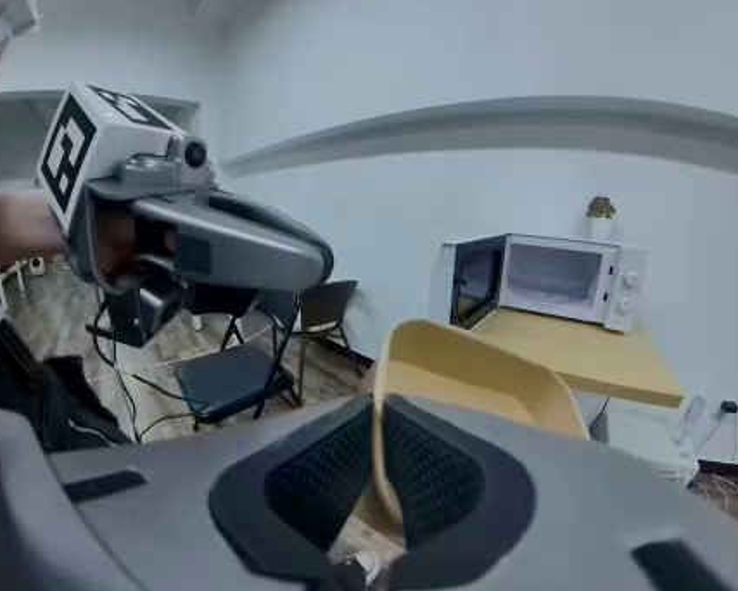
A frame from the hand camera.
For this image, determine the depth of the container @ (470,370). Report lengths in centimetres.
17.1 centimetres
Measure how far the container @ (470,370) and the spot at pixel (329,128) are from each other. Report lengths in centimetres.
155.4 centimetres
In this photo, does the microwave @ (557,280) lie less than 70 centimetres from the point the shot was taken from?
no
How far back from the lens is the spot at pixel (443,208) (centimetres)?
117.8 centimetres
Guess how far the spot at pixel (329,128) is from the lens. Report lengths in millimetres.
1314 millimetres
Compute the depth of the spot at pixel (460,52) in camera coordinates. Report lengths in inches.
30.2 inches
